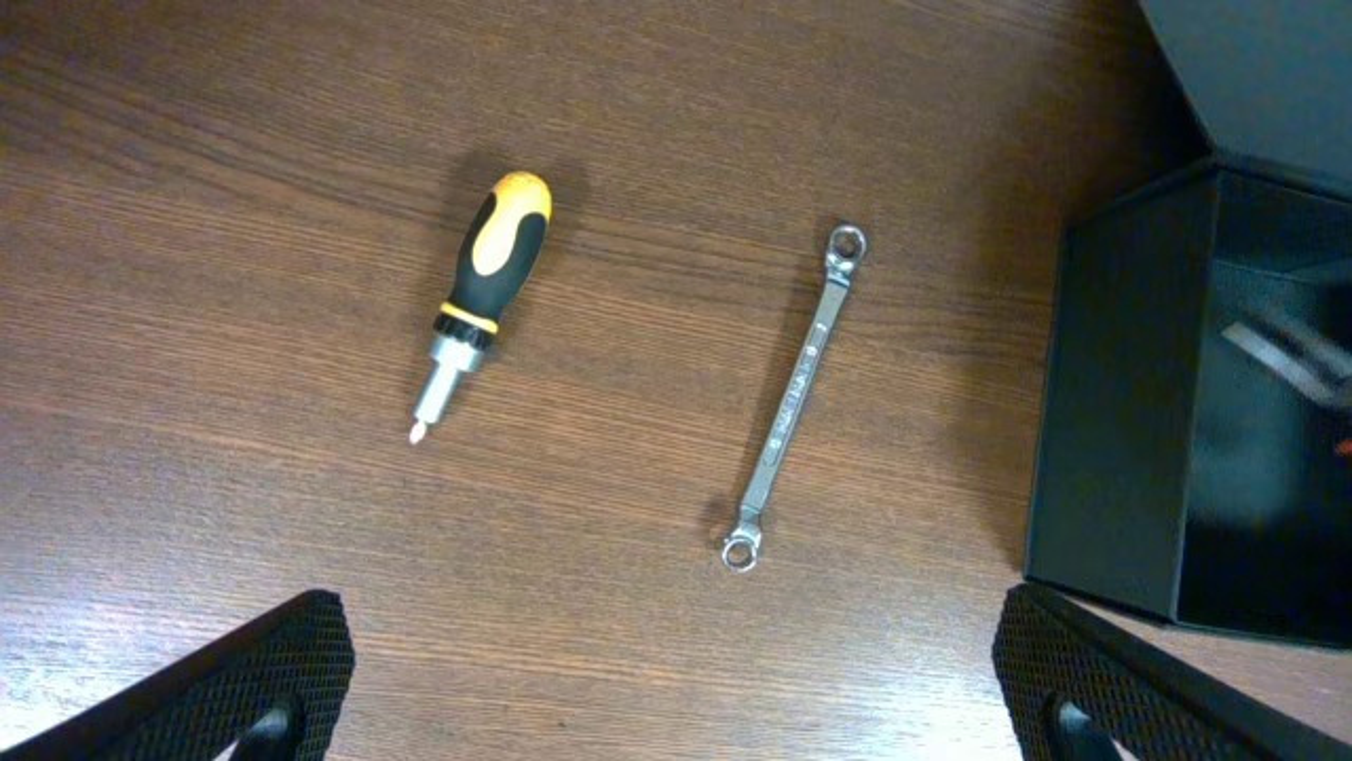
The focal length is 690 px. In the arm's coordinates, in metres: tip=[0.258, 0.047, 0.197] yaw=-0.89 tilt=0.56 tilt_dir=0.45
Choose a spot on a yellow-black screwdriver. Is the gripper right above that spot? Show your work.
Yellow-black screwdriver: at (503, 239)
Where the gripper would land: (608, 499)
Error right in the picture ≈ -0.045 m
Error up in the picture ≈ 0.105 m
Picture right, in the arm's axes = (cos(yaw), sin(yaw)) = (cos(-0.89), sin(-0.89)) = (0.629, -0.777)
Picture up, in the arm's axes = (-sin(yaw), cos(yaw)) = (0.777, 0.629)
Move = error right × picture right + error up × picture up = -0.045 × (0.629, -0.777) + 0.105 × (0.777, 0.629) = (0.053, 0.101) m
Target = tip + move = (0.258, 0.047) + (0.053, 0.101) = (0.311, 0.148) m
Distance to move = √(0.053² + 0.101²) = 0.114 m
Lined up (within 0.02 m)? 0.114 ≥ 0.02, so no
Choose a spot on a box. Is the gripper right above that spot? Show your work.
Box: at (1137, 489)
Where the gripper would land: (608, 499)
Error right in the picture ≈ 0.215 m
Error up in the picture ≈ 0.008 m
Picture right, in the arm's axes = (cos(yaw), sin(yaw)) = (cos(-0.89), sin(-0.89)) = (0.629, -0.777)
Picture up, in the arm's axes = (-sin(yaw), cos(yaw)) = (0.777, 0.629)
Move = error right × picture right + error up × picture up = 0.215 × (0.629, -0.777) + 0.008 × (0.777, 0.629) = (0.141, -0.162) m
Target = tip + move = (0.258, 0.047) + (0.141, -0.162) = (0.399, -0.115) m
Distance to move = √(0.141² + (-0.162)²) = 0.215 m
Lined up (within 0.02 m)? 0.215 ≥ 0.02, so no
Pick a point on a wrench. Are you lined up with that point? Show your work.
Wrench: at (848, 244)
Where the gripper would land: (608, 499)
Error right in the picture ≈ 0.112 m
Error up in the picture ≈ 0.121 m
Picture right, in the arm's axes = (cos(yaw), sin(yaw)) = (cos(-0.89), sin(-0.89)) = (0.629, -0.777)
Picture up, in the arm's axes = (-sin(yaw), cos(yaw)) = (0.777, 0.629)
Move = error right × picture right + error up × picture up = 0.112 × (0.629, -0.777) + 0.121 × (0.777, 0.629) = (0.164, -0.011) m
Target = tip + move = (0.258, 0.047) + (0.164, -0.011) = (0.422, 0.036) m
Distance to move = √(0.164² + (-0.011)²) = 0.164 m
Lined up (within 0.02 m)? 0.164 ≥ 0.02, so no
